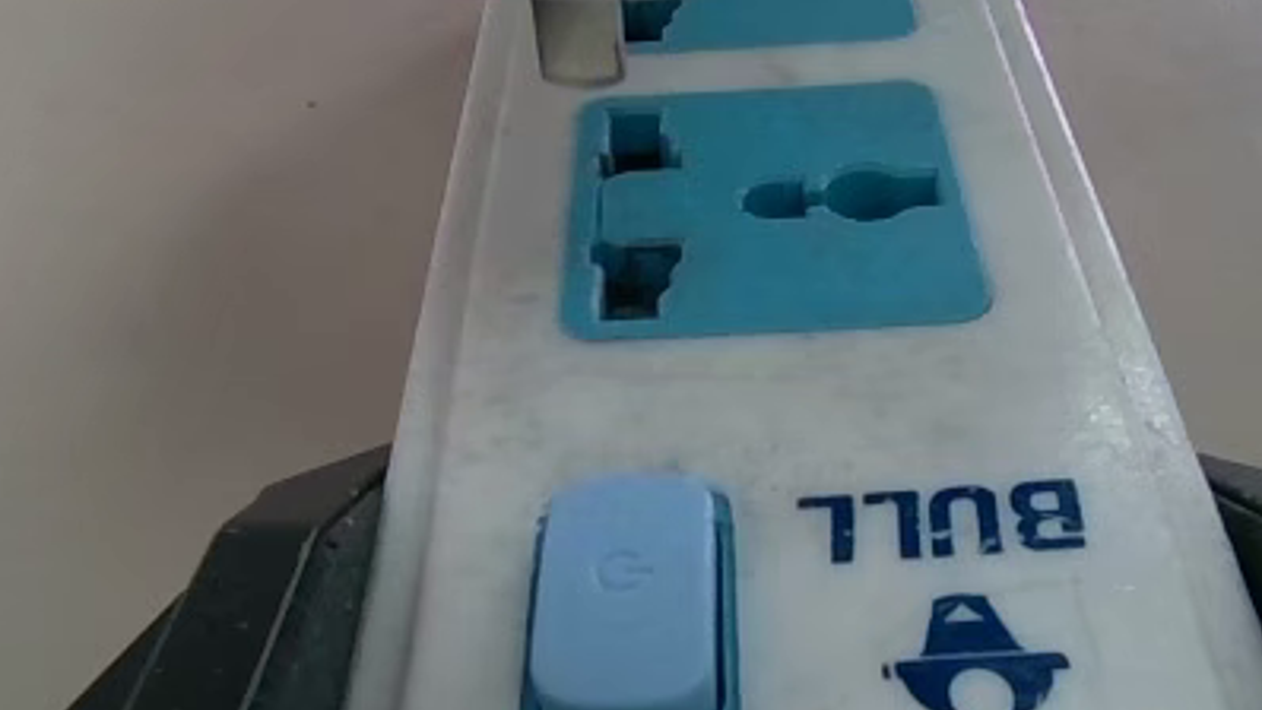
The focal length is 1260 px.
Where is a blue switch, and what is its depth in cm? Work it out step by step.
Location: (629, 629)
Edges: (531, 618), (727, 618)
Size in the image = 727 − 531 = 196 px
Physical size ≈ 1.2 cm
Distance = focal length × physical size ÷ size in the image = 1260 × 1.2 ÷ 196 = 7.7 cm
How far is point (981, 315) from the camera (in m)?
0.09
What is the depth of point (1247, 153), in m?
0.16
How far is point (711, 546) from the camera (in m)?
0.08
